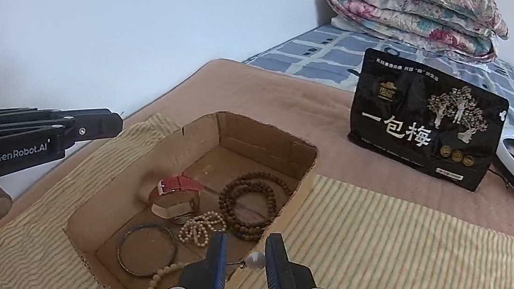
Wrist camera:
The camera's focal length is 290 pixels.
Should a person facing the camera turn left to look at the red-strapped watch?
no
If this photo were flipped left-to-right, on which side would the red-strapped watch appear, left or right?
right
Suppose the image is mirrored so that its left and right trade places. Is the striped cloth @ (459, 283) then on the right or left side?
left
